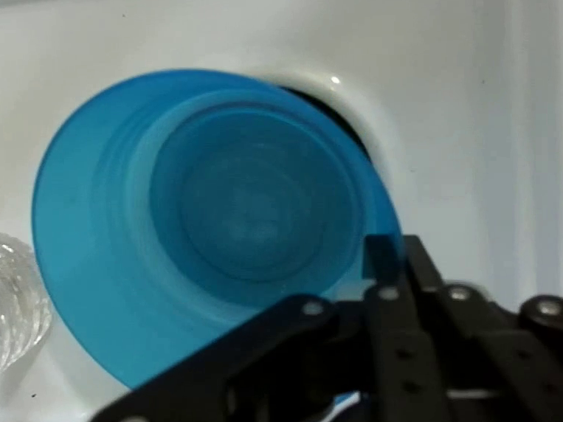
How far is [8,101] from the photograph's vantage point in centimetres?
25.3

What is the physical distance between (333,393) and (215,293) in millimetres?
84

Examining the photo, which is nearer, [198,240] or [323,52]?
[198,240]

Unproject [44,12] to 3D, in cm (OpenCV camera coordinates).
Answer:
(-10.4, -8.7, 24.2)

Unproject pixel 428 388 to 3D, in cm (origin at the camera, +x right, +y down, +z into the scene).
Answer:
(2.4, 2.9, 8.7)

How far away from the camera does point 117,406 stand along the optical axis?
91 millimetres

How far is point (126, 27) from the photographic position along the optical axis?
0.786 feet

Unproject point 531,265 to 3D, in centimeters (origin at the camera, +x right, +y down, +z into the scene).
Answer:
(11.0, 2.4, 23.6)

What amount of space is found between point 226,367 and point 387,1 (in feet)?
0.590

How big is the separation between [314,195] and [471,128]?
0.086 meters

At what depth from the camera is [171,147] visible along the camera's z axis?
183 millimetres

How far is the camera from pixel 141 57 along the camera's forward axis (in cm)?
24.2

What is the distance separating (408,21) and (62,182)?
15.1 cm

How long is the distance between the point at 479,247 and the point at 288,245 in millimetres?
98

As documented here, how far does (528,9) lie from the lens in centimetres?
20.8

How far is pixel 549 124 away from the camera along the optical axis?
0.702ft

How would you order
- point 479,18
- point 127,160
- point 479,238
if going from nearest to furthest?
point 127,160, point 479,18, point 479,238

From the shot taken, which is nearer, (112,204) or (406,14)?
(112,204)

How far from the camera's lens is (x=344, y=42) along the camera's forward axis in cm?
23.2

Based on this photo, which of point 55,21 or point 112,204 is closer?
point 112,204

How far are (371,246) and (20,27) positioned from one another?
7.49 inches

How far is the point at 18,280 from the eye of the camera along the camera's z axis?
246 mm

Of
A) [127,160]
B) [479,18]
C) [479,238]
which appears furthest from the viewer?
[479,238]
